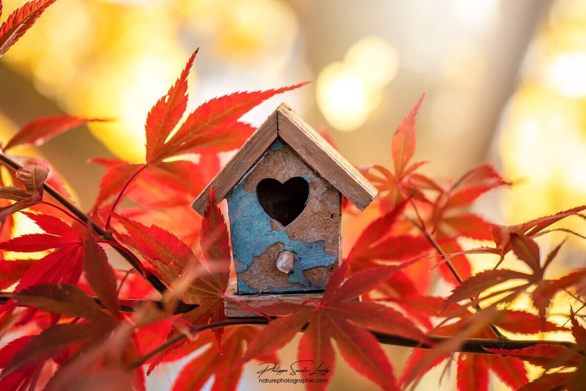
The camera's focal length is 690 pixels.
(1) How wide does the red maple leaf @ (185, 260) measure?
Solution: Around 5.4 cm, I'd say.
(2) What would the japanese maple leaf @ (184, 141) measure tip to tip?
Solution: Somewhere around 9.2 cm.
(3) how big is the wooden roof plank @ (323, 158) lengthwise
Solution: Roughly 4.8 cm.
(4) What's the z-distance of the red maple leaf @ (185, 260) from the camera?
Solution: Approximately 23.7 cm.
